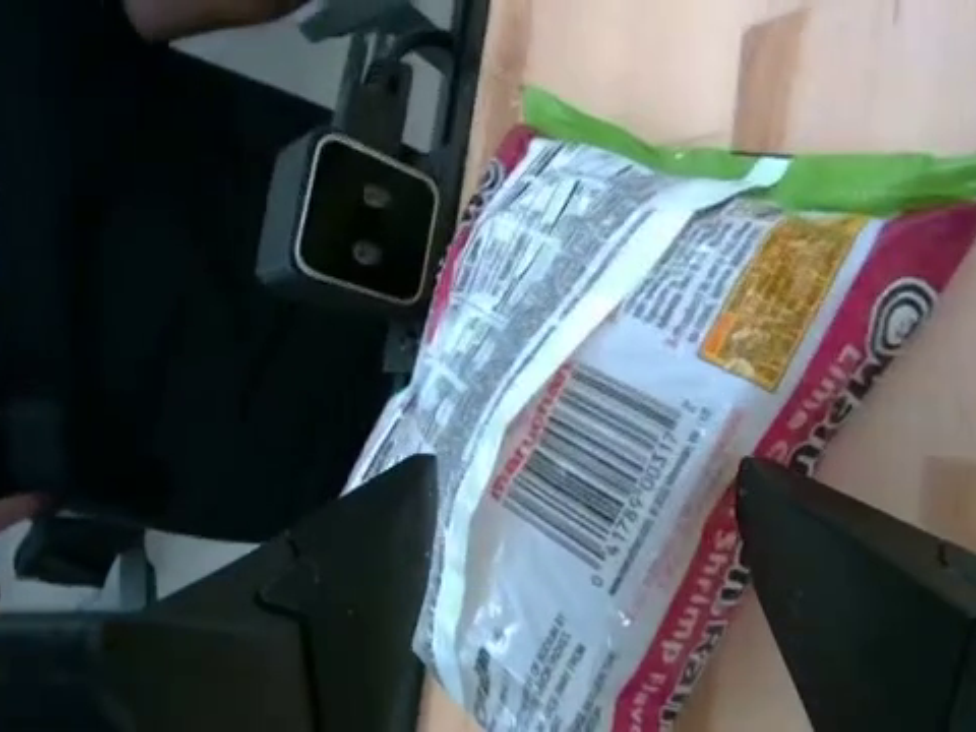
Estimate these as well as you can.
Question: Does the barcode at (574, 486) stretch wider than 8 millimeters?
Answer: yep

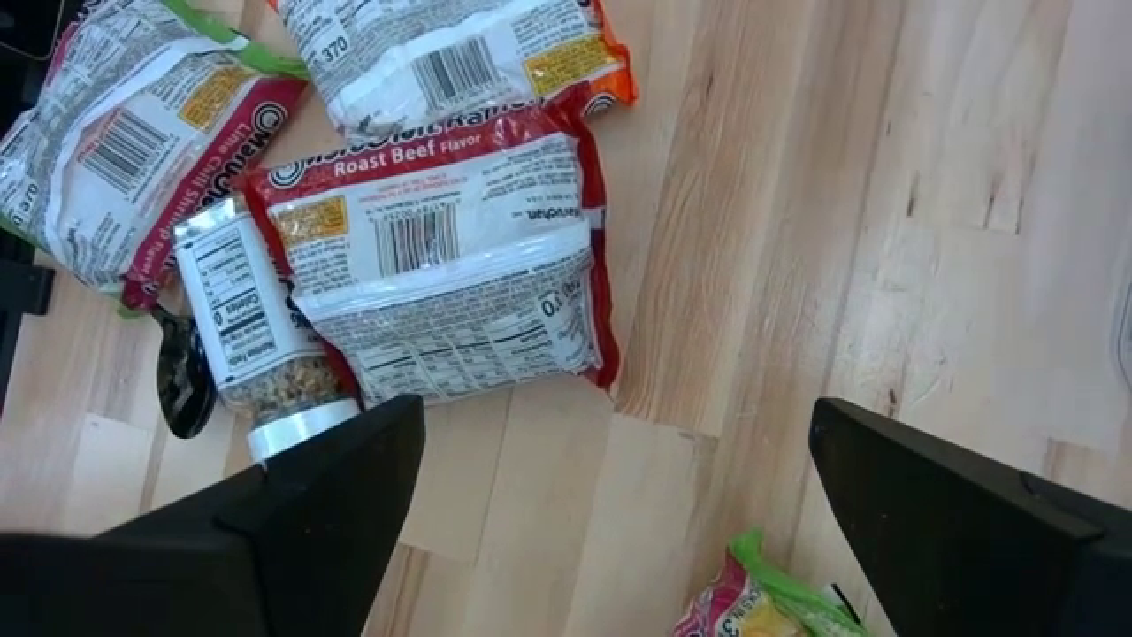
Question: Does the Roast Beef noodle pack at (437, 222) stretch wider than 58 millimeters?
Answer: yep

